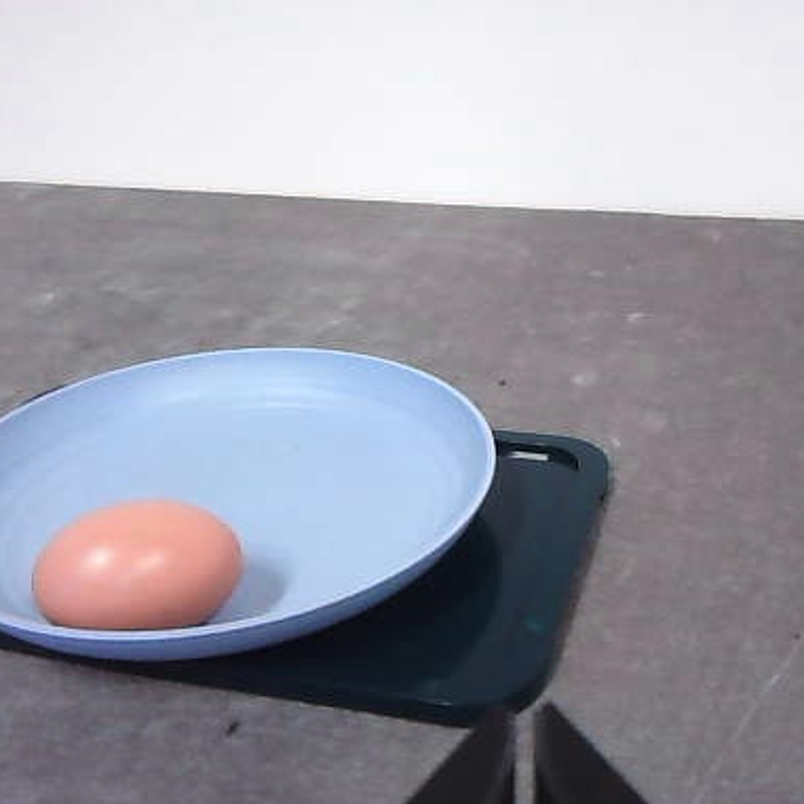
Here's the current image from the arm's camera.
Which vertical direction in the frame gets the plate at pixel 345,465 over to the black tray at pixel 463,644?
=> Down
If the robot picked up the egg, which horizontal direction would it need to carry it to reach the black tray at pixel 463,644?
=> Right
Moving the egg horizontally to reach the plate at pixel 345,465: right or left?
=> Right
